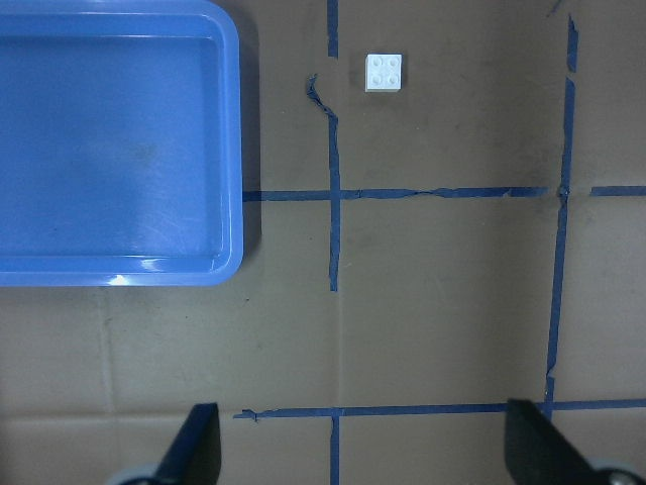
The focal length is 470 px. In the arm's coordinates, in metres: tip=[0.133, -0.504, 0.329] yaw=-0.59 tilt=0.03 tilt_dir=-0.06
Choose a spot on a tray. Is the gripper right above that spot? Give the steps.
Tray: at (112, 141)
Spot straight below the gripper: (329, 266)
Gap right in the picture ~ -0.214 m
Gap up in the picture ~ 0.132 m
Picture right, in the arm's axes = (cos(yaw), sin(yaw)) = (cos(-0.59), sin(-0.59)) = (0.831, -0.556)
Picture up, in the arm's axes = (-sin(yaw), cos(yaw)) = (0.556, 0.831)
Move = gap right * picture right + gap up * picture up = -0.214 * (0.831, -0.556) + 0.132 * (0.556, 0.831) = (-0.104, 0.229) m
New position = tip + move = (0.133, -0.504) + (-0.104, 0.229) = (0.029, -0.275) m
Distance to move = sqrt((-0.104)**2 + 0.229**2) = 0.252 m
Lined up (within 0.02 m)? 0.252 >= 0.02, so no
